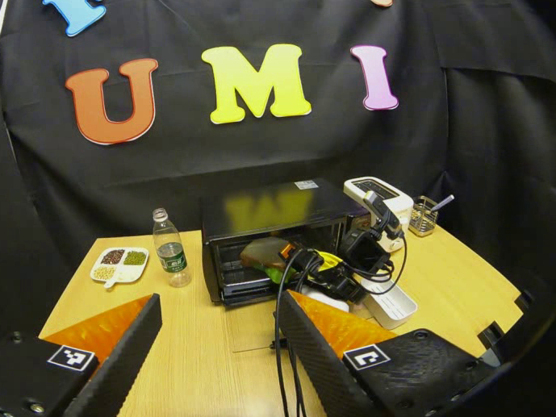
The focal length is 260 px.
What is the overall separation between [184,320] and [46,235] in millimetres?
706

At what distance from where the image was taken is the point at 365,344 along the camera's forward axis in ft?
0.314

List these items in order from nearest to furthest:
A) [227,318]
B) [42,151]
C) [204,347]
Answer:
[204,347]
[227,318]
[42,151]

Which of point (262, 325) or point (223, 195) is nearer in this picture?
point (262, 325)

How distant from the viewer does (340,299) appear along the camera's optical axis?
37.8 cm

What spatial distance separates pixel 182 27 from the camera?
1.918 ft

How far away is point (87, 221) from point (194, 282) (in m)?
0.523

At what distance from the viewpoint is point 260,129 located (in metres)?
0.798

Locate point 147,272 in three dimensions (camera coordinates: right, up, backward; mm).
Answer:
(-324, -194, -580)

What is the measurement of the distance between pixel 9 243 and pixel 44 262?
190 mm

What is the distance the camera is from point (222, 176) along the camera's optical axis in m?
0.806

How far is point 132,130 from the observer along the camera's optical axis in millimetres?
672

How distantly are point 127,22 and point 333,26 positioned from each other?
2.400 feet

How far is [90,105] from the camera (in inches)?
23.11

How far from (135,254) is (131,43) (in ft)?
2.451

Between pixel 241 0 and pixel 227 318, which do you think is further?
pixel 241 0

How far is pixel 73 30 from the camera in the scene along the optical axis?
43.3cm

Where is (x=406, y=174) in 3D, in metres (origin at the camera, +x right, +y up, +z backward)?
(0.568, 0.151, -1.018)

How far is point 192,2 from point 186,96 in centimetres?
40.1

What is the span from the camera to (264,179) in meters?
0.853

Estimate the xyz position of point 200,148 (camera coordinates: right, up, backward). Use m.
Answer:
(-0.239, 0.216, -0.760)

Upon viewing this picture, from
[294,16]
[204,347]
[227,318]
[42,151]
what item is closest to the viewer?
[204,347]
